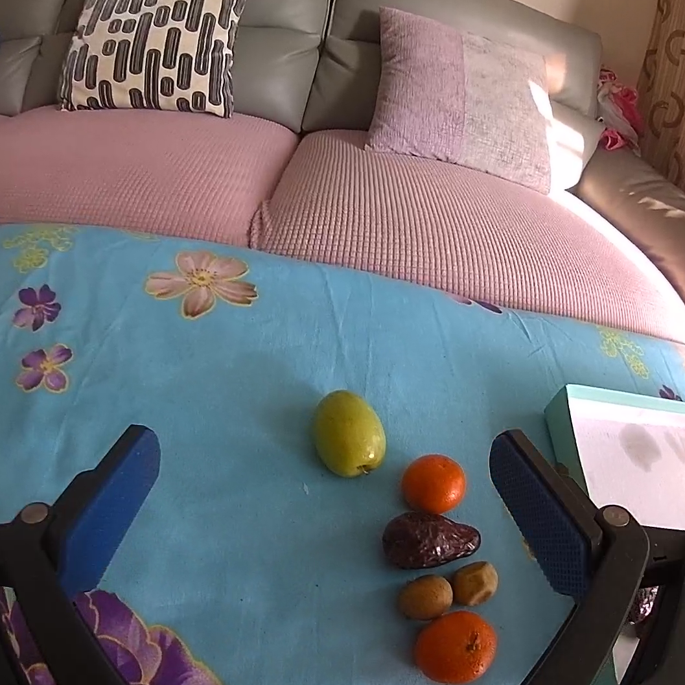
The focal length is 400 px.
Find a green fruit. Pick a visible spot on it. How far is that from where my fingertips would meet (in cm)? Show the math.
Where the fingertips would meet: pixel (321, 416), depth ~ 13.1 cm
Green fruit: pixel (348, 429), depth ~ 20.3 cm
Forward = object depth - fingertip depth = 20.3 - 13.1 = 7.2 cm
Right of the fingertips ~ 1.5 cm
Down from the fingertips ~ 2.7 cm
Straight-line distance = sqrt(forward**2 + right**2 + down**2) = sqrt(7.2**2 + 1.5**2 + 2.7**2) = 7.8 cm
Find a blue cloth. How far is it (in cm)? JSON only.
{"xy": [255, 558], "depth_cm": 16.6}
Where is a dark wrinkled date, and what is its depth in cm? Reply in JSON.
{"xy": [417, 541], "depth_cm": 16.1}
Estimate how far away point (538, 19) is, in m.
0.72
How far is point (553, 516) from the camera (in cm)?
6.9
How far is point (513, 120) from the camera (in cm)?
63.5
